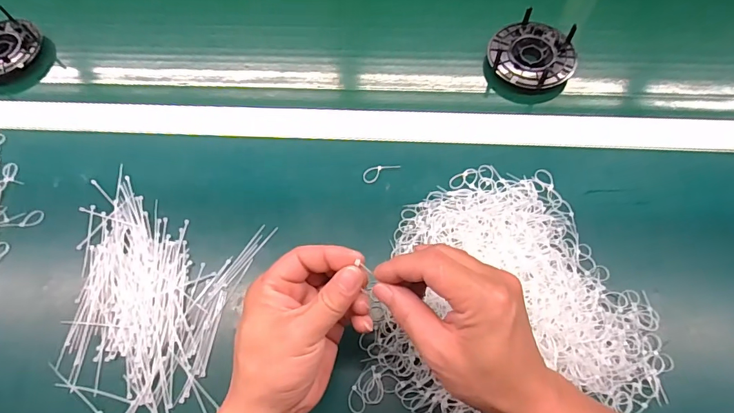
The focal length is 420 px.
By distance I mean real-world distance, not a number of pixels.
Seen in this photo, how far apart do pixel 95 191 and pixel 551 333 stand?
0.489 meters

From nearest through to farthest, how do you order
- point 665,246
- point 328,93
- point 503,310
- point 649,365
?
point 503,310 → point 649,365 → point 665,246 → point 328,93

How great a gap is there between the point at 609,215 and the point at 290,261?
33.1cm

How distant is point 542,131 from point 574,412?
0.646 m

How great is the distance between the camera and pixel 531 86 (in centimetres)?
49.3

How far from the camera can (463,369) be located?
25.8 cm

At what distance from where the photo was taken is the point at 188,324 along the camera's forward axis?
1.339 ft

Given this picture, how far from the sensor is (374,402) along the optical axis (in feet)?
1.226

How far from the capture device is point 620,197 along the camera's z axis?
1.459 ft

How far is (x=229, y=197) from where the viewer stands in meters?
0.465

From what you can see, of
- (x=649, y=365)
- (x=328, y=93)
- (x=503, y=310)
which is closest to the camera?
(x=503, y=310)

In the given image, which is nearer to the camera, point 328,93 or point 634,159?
point 634,159

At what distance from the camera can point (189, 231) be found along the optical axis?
0.449 metres

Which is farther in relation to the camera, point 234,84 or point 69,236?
point 234,84

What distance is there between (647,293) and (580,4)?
0.650 m

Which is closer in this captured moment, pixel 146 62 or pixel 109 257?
pixel 109 257

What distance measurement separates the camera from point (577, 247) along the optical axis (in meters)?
0.419

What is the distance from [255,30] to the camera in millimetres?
575

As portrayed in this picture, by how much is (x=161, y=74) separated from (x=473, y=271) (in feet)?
1.583

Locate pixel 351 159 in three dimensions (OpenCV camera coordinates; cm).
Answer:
(-1.8, -5.3, 47.4)

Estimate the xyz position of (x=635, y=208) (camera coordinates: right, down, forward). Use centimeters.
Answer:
(27.8, 0.2, 43.9)

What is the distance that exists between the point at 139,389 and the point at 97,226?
0.180 meters

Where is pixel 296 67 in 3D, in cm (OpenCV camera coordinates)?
(-9.0, -17.7, 54.0)
